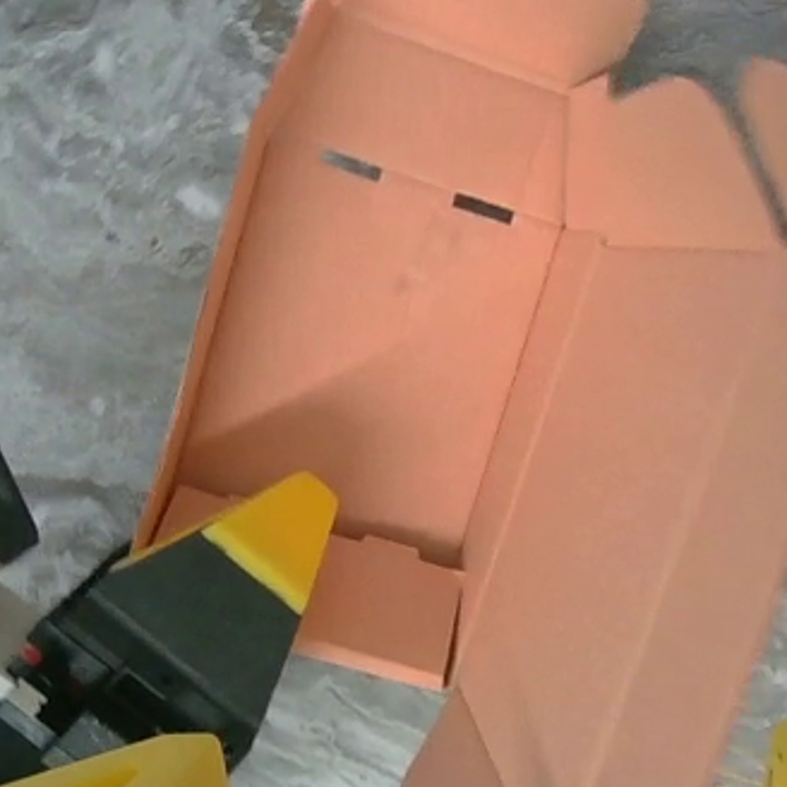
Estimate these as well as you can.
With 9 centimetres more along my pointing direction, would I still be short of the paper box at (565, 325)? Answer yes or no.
yes
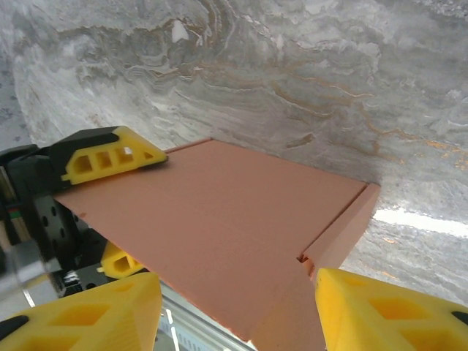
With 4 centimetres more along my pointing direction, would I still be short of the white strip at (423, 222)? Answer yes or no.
yes
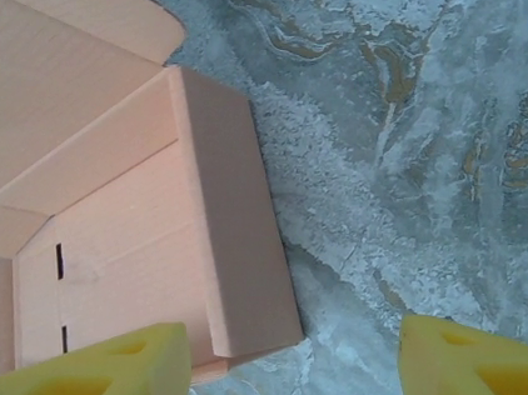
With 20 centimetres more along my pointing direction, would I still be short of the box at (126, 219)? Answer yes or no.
no
